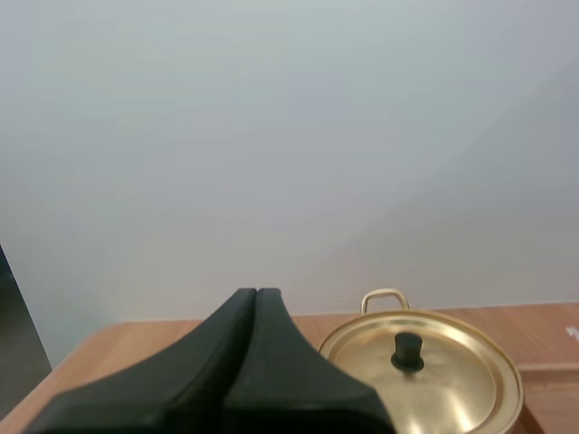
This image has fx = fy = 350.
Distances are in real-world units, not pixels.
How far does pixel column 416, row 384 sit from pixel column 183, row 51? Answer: Around 0.429 m.
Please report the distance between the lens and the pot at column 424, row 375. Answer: Around 0.286 m.
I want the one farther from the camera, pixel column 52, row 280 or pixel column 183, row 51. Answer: Pixel column 52, row 280.
